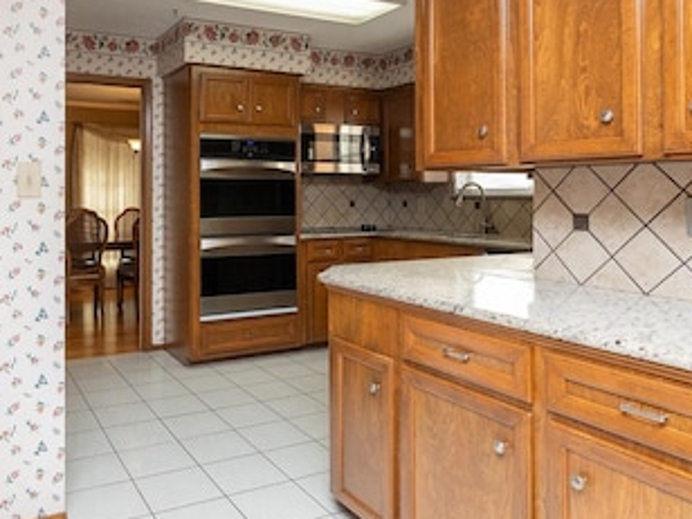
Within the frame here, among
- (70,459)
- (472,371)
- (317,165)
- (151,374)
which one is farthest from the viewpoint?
(317,165)

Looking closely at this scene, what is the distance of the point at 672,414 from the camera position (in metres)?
1.32

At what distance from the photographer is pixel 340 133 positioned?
4.83m

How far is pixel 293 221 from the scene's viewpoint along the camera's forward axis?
4393 millimetres

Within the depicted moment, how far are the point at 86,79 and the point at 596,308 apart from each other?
3712 mm

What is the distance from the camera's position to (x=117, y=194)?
26.0 feet

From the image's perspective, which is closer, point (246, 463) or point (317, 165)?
point (246, 463)

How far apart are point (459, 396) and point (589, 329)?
0.45m

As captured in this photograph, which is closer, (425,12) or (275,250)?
(425,12)

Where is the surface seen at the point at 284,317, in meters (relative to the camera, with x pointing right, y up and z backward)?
(-0.49, -0.41, -4.46)

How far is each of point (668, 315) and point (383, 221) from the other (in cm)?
383

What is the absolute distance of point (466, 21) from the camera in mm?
2029

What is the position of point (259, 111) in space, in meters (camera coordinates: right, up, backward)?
(-0.64, 1.08, -4.14)

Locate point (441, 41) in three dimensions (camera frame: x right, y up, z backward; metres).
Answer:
(0.33, 0.79, -2.12)

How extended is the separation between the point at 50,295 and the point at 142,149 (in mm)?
2567

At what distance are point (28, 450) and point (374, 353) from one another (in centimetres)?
127

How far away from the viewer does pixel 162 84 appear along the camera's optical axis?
4.29m

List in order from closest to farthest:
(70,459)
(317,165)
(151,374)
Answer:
(70,459) < (151,374) < (317,165)

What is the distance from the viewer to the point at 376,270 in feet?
7.79

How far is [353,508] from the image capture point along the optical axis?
2.28 meters

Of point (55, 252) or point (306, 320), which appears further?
point (306, 320)

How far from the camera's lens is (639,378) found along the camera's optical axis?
137 cm

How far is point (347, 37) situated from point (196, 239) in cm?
193
